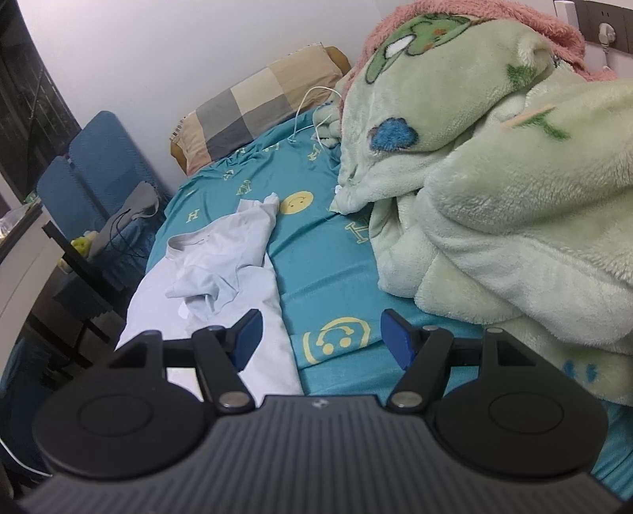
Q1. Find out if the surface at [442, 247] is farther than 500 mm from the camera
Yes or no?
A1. no

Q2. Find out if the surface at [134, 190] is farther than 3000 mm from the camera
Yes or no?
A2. no

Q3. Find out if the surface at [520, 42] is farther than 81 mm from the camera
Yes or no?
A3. yes

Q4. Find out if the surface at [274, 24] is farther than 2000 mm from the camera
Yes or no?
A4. no

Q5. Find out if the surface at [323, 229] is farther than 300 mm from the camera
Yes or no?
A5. yes

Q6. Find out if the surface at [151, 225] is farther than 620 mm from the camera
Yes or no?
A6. yes

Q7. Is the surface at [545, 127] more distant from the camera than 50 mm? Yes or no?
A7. yes

